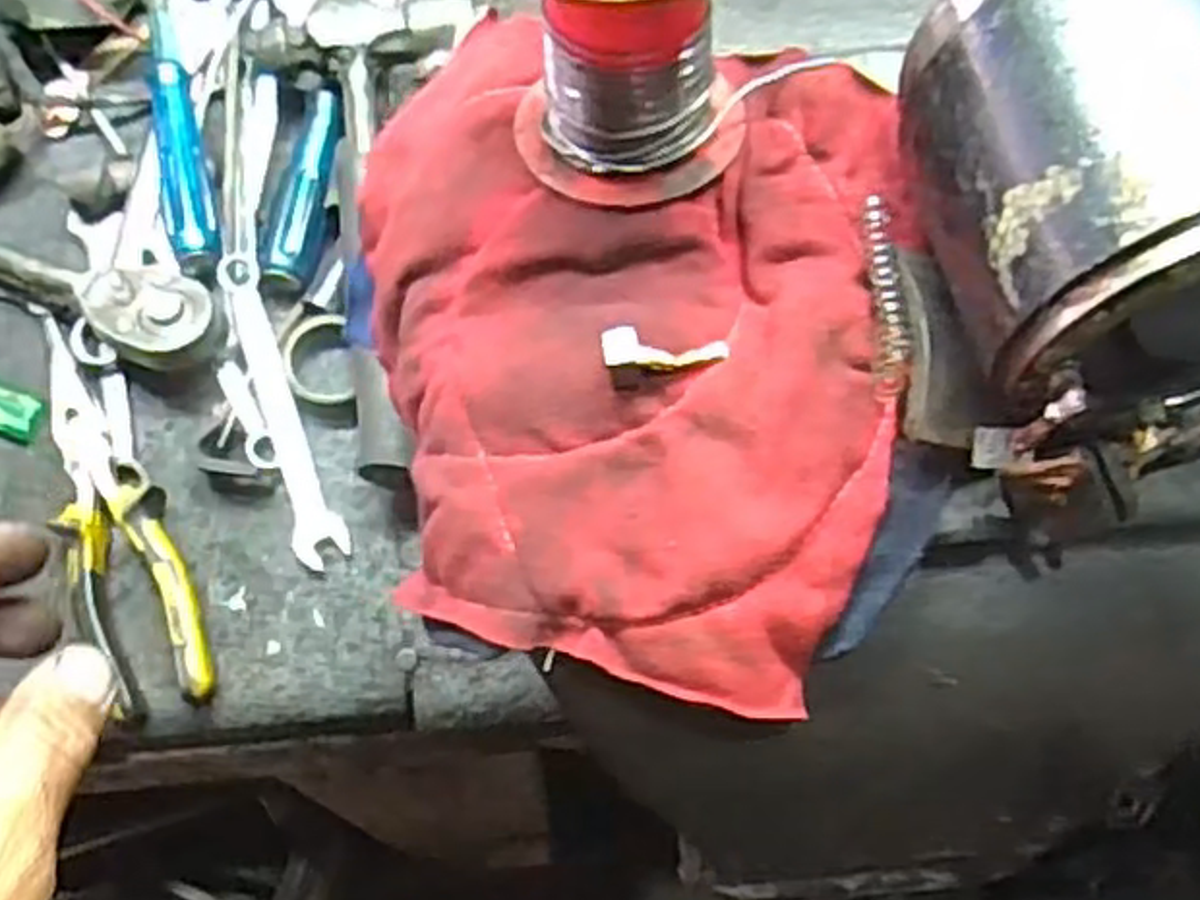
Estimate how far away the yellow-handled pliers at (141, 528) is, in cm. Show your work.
Opposite edges: (47, 319), (204, 704)
Physical size across the view ≈ 19.2 cm
Apparent size = √((204 - 47)² + (704 - 319)²) = 416 px
Focal length ≈ 1180 px
Distance from the camera = focal length · physical size / apparent size = 1180 · 19.2 / 416 = 54.5 cm
